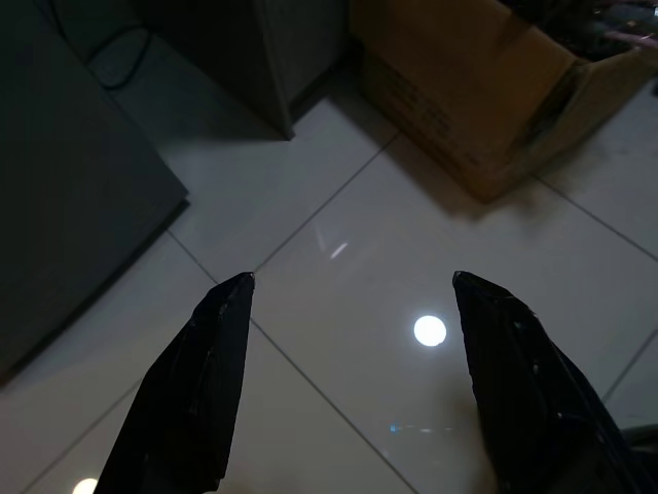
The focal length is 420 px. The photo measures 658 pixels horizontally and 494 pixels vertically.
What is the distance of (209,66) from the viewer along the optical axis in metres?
0.874

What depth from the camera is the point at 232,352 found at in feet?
0.304

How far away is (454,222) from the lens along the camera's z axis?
820mm

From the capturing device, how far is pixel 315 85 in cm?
84.8

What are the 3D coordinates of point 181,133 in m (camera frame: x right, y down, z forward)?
(-0.322, -0.241, 0.897)

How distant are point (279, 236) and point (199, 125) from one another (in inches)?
12.31

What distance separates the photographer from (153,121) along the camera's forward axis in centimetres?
90.6

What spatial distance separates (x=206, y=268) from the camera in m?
0.806

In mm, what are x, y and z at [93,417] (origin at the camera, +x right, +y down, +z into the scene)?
(-410, 292, 720)

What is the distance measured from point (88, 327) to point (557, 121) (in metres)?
0.849

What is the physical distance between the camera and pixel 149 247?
825 millimetres

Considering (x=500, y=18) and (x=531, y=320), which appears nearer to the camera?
(x=531, y=320)

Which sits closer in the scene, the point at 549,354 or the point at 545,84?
the point at 549,354

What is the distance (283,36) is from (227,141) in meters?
0.313

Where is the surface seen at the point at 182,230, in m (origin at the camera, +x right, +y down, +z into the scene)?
(-0.296, -0.032, 0.832)

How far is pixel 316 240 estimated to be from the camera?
813 millimetres

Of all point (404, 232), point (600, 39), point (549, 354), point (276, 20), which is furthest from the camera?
point (404, 232)

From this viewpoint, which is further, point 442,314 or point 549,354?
point 442,314

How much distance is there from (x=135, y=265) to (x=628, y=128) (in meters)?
1.042

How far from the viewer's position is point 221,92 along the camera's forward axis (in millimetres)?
928

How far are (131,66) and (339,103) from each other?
48.4 cm

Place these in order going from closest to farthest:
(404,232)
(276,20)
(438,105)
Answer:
1. (276,20)
2. (438,105)
3. (404,232)

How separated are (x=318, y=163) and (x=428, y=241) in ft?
0.892
